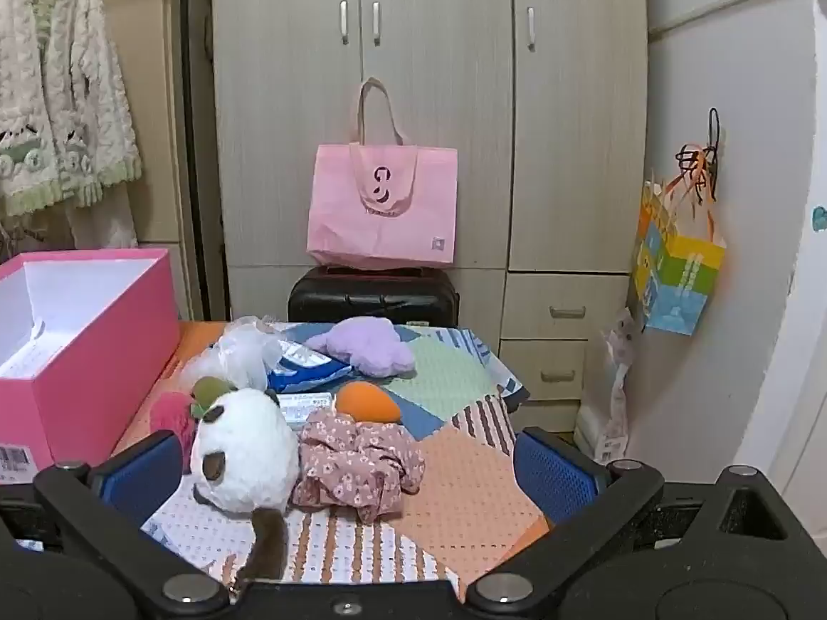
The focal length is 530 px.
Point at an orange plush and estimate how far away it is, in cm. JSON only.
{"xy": [367, 403], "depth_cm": 41.2}
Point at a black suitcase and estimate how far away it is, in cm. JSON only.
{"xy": [373, 296], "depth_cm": 108.9}
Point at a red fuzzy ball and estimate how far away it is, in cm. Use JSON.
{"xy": [170, 413], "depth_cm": 36.5}
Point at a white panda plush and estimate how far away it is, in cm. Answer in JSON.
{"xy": [248, 456], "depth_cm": 32.0}
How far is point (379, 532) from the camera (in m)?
0.323
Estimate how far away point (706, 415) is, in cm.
80.7
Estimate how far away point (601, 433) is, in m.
1.257
